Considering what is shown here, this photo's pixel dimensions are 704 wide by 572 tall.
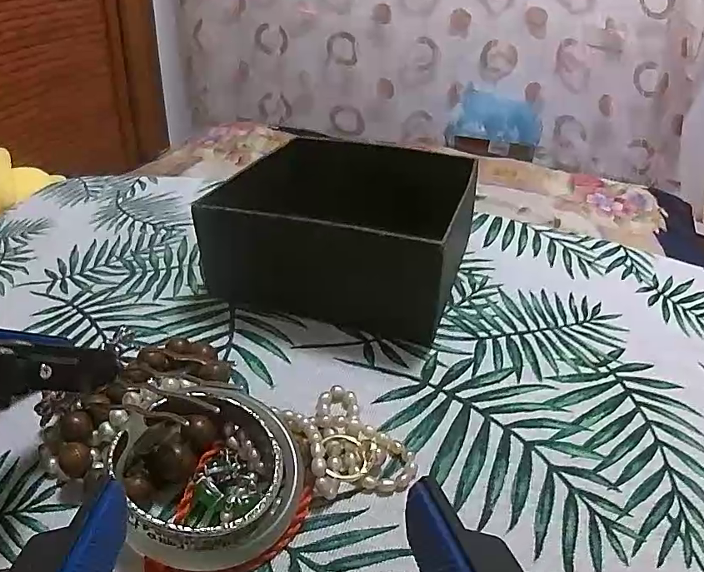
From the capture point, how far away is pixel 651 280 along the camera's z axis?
0.314 meters

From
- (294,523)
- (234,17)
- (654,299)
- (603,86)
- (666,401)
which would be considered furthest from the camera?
(234,17)

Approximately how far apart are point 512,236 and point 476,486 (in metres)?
0.216

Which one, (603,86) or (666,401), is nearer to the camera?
(666,401)

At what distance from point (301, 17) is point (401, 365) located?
2.110 metres

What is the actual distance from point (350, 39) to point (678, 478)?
2114 millimetres

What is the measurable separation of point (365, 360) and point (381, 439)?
53mm

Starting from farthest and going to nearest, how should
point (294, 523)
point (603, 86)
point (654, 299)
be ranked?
point (603, 86) > point (654, 299) > point (294, 523)

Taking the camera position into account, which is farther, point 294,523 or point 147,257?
point 147,257

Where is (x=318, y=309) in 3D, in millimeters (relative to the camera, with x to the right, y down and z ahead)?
(-17, 12, 255)

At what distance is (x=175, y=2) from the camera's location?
203.0 cm

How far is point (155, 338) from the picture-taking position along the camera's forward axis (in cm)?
25.0

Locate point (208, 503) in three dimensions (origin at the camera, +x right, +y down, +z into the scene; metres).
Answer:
(-0.048, 0.074, 0.160)

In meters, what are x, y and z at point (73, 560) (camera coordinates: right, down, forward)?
(-0.049, 0.049, 0.072)

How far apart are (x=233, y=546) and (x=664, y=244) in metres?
1.244

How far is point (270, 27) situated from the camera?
6.624 feet

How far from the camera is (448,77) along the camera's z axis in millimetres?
1969

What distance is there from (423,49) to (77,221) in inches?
74.04

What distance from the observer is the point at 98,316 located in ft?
0.869

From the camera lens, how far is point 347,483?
177 mm

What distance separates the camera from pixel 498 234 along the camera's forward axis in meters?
0.356

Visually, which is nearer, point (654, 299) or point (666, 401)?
point (666, 401)

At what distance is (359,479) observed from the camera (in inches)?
7.03
